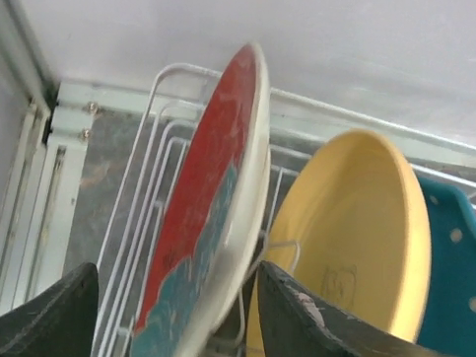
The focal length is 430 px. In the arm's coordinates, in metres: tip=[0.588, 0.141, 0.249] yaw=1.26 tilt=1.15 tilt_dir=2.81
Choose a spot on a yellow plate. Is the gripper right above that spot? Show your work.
Yellow plate: pixel (354, 214)
Spot straight below the gripper: (165, 310)
Offset right in the picture ≈ 0.116 m
Offset up in the picture ≈ 0.052 m
Picture right, in the arm's axes = (cos(yaw), sin(yaw)) = (cos(1.26), sin(1.26)) = (0.306, 0.952)
Picture up, in the arm's axes = (-sin(yaw), cos(yaw)) = (-0.952, 0.306)
Move = offset right × picture right + offset up × picture up = 0.116 × (0.306, 0.952) + 0.052 × (-0.952, 0.306) = (-0.014, 0.126) m
Goal = tip + move = (0.588, 0.141) + (-0.014, 0.126) = (0.574, 0.267) m
Length of the move = √((-0.014)² + 0.126²) = 0.127 m
Lined up (within 0.02 m)? 0.127 ≥ 0.02, so no
